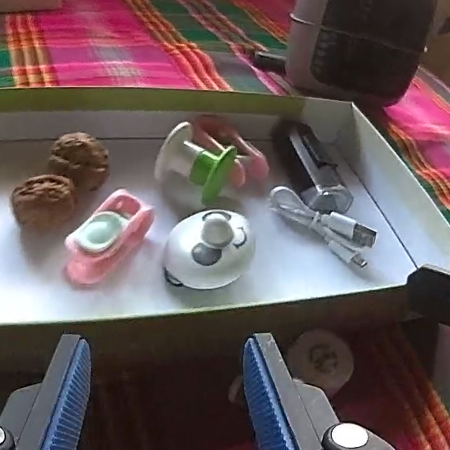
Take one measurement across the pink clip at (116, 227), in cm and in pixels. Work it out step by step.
Real size ≈ 4.7 cm
Opposite edges: (67, 277), (143, 201)
Size in the image = √((143 - 67)² + (277 - 201)²) = 107 px
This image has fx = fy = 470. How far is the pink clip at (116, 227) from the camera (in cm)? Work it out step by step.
Depth = focal length × real size / size in the image = 470 × 4.7 / 107 = 20.6 cm
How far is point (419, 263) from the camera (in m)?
0.234
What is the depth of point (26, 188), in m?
0.196
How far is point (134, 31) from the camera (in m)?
0.393
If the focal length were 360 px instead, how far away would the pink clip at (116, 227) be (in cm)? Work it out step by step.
Depth = focal length × real size / size in the image = 360 × 4.7 / 107 = 15.8 cm
